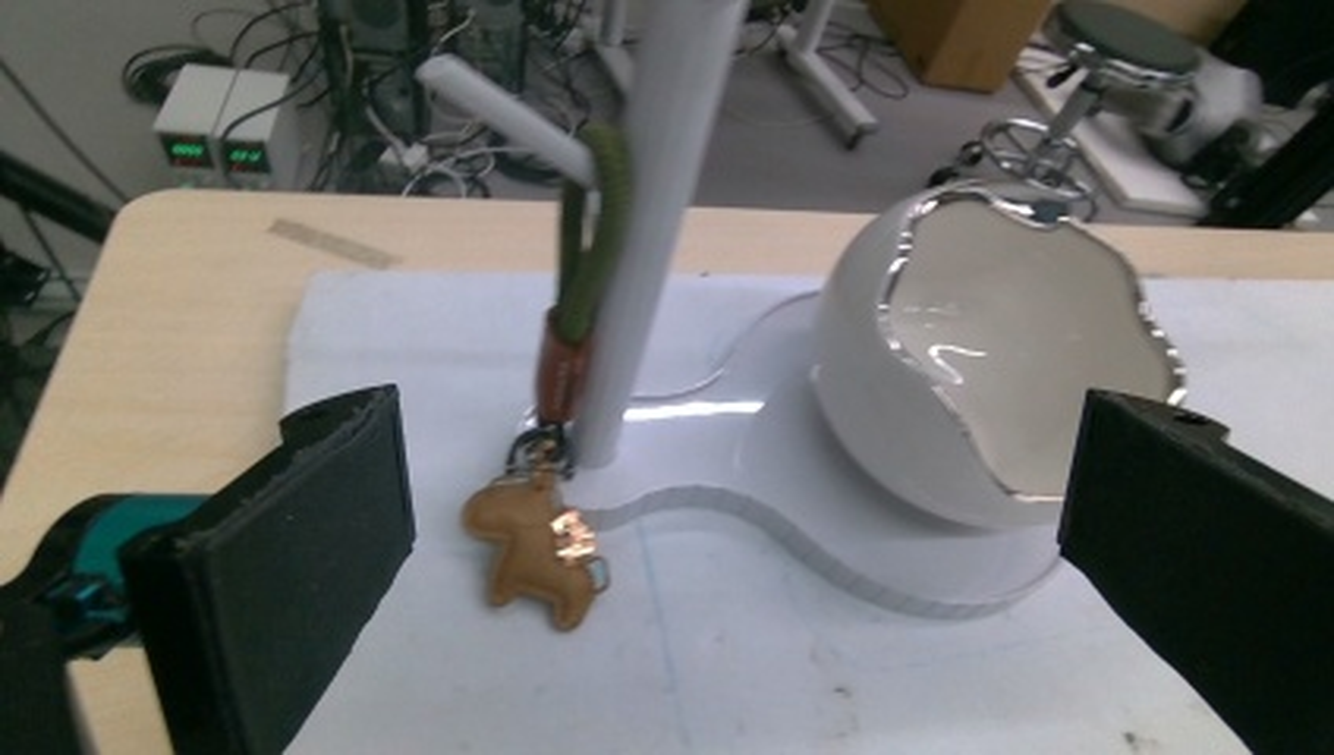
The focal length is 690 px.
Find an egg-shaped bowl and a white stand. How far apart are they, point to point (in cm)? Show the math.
Egg-shaped bowl: pixel (983, 369), depth ≈ 31.0 cm
White stand: pixel (662, 221), depth ≈ 17.4 cm
Difference across the image ≈ 14.9 cm
Depth difference = 31.0 - 17.4 = 13.6 cm
Distance = √(difference across the image² + depth difference²) = √(14.9² + 13.6²) = 20.2 cm
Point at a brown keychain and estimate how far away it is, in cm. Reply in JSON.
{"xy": [536, 545], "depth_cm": 23.9}
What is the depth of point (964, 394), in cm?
31.5
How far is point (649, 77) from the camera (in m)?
0.149
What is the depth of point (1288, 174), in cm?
116.2
